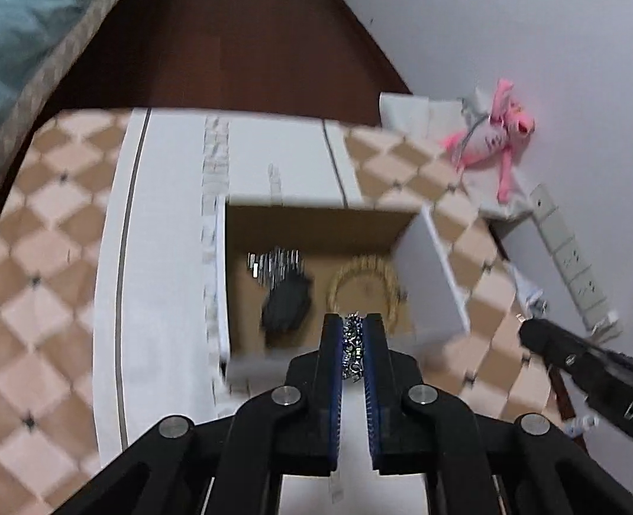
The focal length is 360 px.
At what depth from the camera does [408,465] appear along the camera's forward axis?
6.8 cm

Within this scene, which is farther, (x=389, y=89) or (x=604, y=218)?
(x=389, y=89)

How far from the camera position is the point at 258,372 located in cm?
24.4

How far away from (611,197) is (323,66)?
125.1cm

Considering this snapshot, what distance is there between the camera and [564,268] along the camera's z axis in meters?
0.76

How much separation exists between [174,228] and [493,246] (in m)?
0.37

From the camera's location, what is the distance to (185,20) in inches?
54.52

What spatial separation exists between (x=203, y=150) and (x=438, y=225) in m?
0.28

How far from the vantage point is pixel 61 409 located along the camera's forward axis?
207 mm

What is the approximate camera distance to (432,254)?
300 millimetres

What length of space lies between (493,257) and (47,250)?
19.10 inches

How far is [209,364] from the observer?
0.27 m

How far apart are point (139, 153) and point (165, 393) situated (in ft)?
0.82

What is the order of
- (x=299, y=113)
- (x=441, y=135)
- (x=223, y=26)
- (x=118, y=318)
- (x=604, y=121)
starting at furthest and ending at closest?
1. (x=223, y=26)
2. (x=299, y=113)
3. (x=441, y=135)
4. (x=604, y=121)
5. (x=118, y=318)

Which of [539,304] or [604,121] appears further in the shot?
[539,304]

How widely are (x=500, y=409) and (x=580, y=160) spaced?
2.306 ft

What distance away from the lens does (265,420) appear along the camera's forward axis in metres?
0.07

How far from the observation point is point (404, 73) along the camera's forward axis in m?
1.35

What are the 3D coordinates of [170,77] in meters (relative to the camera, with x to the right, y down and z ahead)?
(-0.546, -0.637, 1.128)

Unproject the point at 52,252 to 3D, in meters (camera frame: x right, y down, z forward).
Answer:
(-0.241, 0.001, 0.268)

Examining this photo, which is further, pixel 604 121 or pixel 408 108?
pixel 408 108

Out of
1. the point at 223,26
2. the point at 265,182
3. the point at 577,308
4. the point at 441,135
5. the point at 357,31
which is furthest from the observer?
the point at 357,31

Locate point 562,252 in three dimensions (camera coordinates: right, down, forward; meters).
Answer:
(0.617, -0.002, 0.767)
